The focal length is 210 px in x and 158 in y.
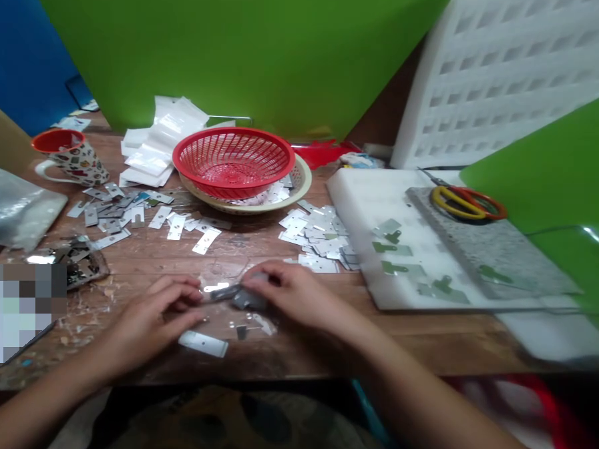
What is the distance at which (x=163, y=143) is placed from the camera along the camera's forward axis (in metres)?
0.372

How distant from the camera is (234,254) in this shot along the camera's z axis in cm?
35.1

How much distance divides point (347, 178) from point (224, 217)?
27.2 cm

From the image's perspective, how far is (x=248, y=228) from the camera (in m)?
0.391

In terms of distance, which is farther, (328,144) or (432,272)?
(328,144)

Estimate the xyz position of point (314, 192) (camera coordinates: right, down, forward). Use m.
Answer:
(0.030, -0.098, 0.506)

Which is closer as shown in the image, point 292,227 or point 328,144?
point 292,227

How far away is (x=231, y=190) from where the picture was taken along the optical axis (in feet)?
0.942

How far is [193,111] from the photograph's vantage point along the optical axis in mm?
397

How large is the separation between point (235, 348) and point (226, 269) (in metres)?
0.137

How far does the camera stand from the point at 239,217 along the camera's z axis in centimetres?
39.7

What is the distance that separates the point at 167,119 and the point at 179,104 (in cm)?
5.2

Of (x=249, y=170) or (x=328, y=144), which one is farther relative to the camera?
(x=328, y=144)

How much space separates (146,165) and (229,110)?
0.255 m

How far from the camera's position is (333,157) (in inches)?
23.67

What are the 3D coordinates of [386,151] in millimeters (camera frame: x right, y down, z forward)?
(215, -259, 650)

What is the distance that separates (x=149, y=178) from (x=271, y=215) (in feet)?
0.884

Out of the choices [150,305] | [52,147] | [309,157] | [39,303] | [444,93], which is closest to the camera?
[150,305]

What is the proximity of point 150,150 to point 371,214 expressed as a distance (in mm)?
462

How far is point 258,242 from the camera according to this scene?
1.256ft

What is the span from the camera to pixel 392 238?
0.402m

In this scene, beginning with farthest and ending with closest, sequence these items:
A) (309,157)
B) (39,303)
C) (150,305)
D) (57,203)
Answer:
(309,157) → (57,203) → (39,303) → (150,305)

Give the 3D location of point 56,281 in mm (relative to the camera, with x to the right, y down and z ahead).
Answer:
(-327, 109, 206)
